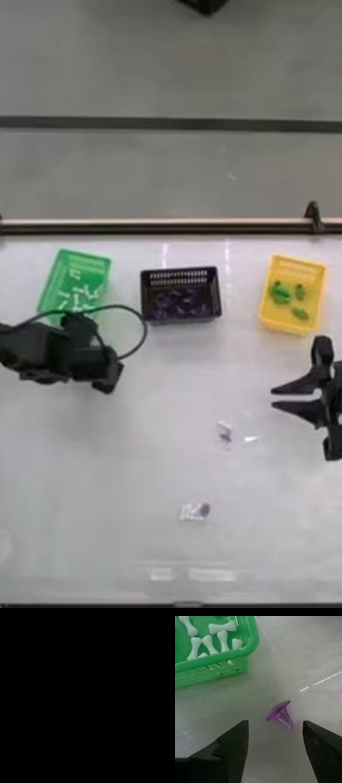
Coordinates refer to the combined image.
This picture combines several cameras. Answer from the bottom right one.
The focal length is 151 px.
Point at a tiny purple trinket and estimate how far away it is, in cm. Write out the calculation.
Location: (280, 714)
Opposite edges: (267, 717), (288, 714)
Size in pixels = sqrt((288 - 267)^2 + (717 - 714)^2) = 21 px
Actual size: about 1.8 cm
Depth = focal length * actual size / size in pixels = 151 * 1.8 / 21 = 12.9 cm
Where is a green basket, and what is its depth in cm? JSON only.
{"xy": [183, 667], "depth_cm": 7.8}
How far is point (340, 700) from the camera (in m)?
0.124
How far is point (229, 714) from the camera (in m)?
0.129
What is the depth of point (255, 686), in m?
0.131
